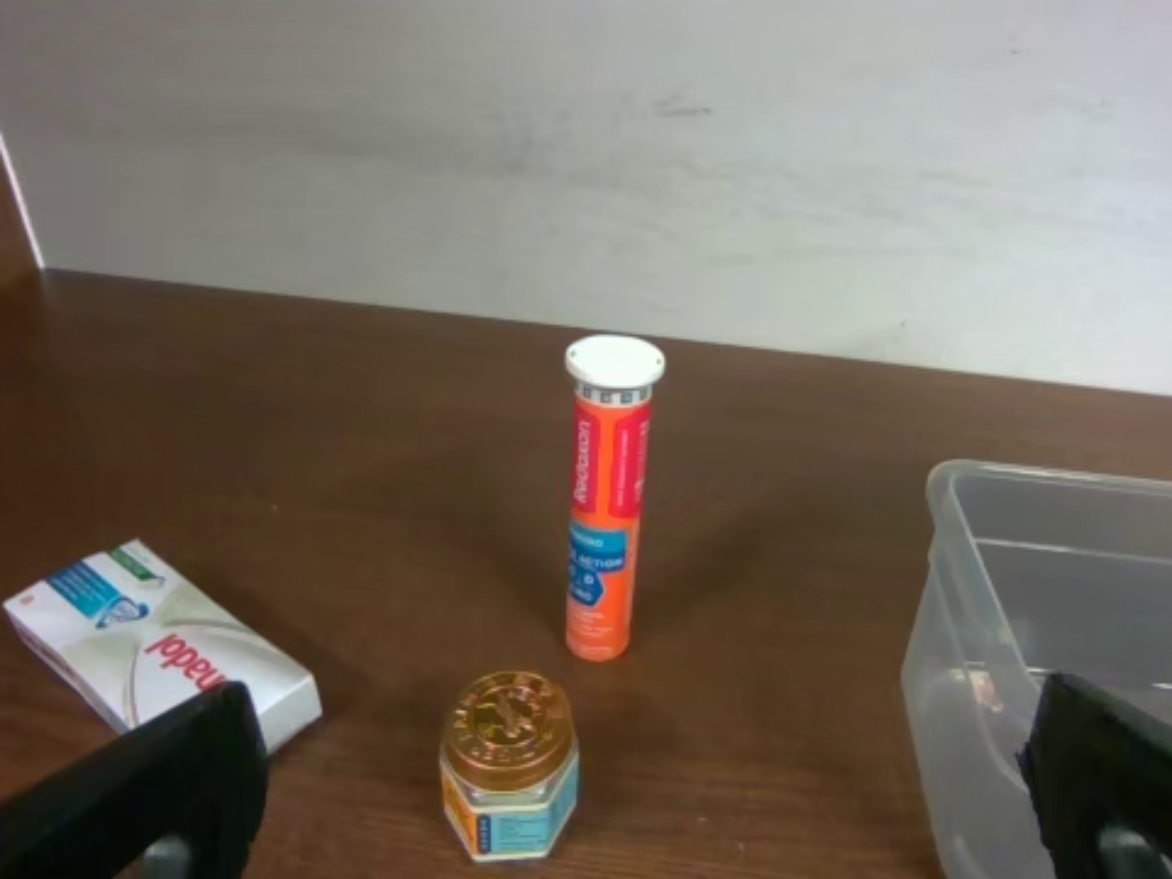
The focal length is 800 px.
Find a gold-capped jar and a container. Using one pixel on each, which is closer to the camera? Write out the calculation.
Gold-capped jar: pixel (509, 736), depth ≈ 23.8 cm
Container: pixel (611, 362), depth ≈ 27.7 cm
Depths: 23.8 < 27.7
Closer: gold-capped jar
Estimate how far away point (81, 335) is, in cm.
55.9
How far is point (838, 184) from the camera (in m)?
0.568
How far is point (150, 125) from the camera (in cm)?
59.6
